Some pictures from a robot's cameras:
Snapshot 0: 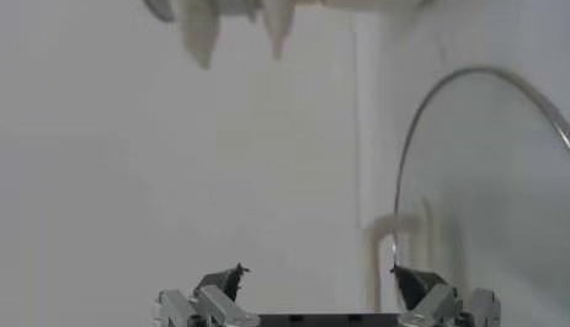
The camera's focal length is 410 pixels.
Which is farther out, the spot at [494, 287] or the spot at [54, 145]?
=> the spot at [54, 145]
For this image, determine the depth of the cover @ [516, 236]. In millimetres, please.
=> 218 mm
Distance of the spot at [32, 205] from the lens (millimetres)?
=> 555 mm
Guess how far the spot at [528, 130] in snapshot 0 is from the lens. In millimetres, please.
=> 207 mm
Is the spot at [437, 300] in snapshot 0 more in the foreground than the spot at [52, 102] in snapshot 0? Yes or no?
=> yes
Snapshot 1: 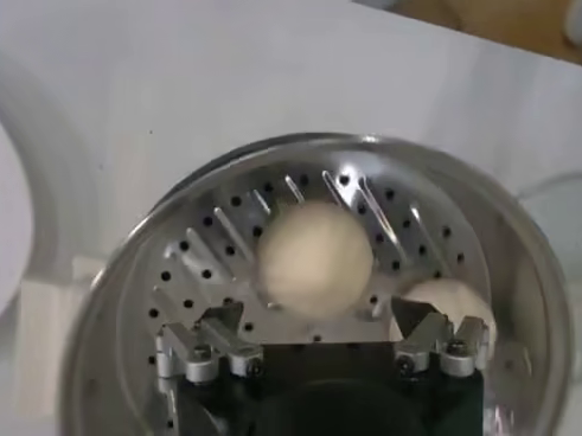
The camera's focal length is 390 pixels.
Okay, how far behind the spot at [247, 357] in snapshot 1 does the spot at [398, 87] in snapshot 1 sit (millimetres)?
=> 258 mm
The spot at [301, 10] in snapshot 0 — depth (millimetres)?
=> 568 mm
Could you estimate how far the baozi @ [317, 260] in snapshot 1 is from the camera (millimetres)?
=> 226 mm
